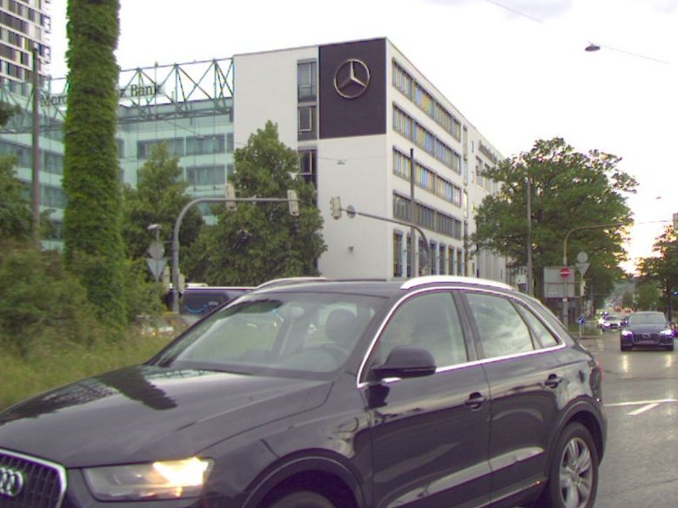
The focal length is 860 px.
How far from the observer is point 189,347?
5.12 meters

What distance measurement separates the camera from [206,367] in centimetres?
444

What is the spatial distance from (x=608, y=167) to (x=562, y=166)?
363 centimetres

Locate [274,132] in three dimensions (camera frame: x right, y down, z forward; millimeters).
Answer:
(-4702, -8493, 63262)

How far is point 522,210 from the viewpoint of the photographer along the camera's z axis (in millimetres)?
70142

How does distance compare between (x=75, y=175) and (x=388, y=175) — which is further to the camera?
(x=388, y=175)

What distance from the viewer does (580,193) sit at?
66620 millimetres

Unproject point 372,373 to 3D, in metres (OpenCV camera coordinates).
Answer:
(0.16, 0.55, 4.14)

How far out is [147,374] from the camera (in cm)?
435

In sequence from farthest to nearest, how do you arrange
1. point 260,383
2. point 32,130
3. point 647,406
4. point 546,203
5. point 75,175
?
point 546,203 → point 32,130 → point 75,175 → point 647,406 → point 260,383

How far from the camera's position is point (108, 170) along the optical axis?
18184 mm

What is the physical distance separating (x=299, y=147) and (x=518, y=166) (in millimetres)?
17376

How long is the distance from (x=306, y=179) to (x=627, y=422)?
2055 inches

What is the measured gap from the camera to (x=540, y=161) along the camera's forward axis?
68.2 metres

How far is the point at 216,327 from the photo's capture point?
5243mm

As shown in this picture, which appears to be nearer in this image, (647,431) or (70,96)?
(647,431)

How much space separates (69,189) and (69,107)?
5.59 ft

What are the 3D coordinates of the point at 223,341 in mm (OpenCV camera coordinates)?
(-718, 520, 5334)

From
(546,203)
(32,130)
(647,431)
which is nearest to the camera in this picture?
(647,431)

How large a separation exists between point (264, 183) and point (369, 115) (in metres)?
12.3

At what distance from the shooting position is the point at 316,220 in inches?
2356

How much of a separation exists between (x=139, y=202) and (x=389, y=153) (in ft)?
64.6

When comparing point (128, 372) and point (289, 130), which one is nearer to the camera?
point (128, 372)
